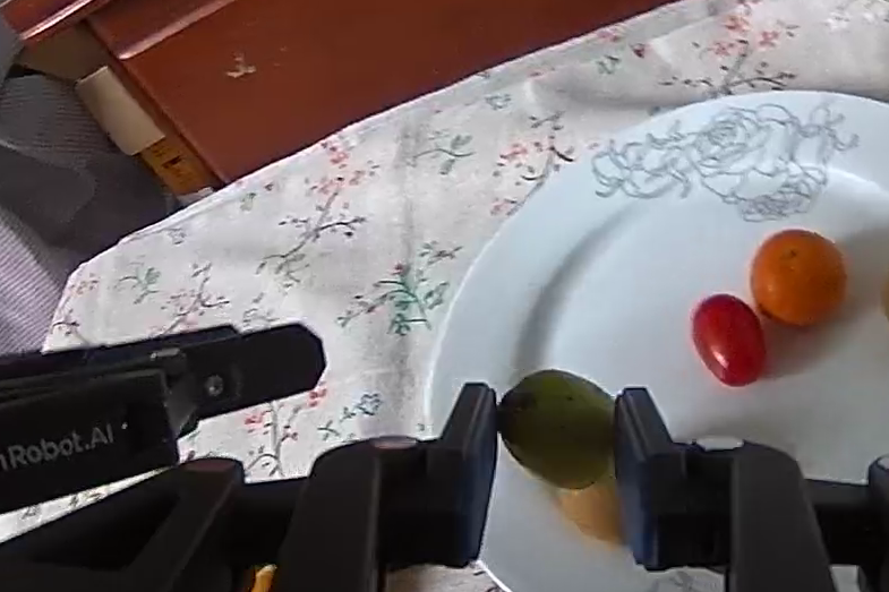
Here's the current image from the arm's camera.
After the wrist spins the camera 180 degrees about its viewing axis, where does the white plate at pixel (595, 276) appear, right or left?
left
If the photo were flipped vertically, which side would the white plate at pixel (595, 276) be on, right or left?
right
Which of the image's two halves, left or right, should you print if you want the red cherry tomato at pixel (727, 333) out of the print?
left
If you swept your gaze across the photo from one side edge to the other, which edge, left or right, should you start from to reach the red cherry tomato at pixel (727, 333) as early as possible?
right
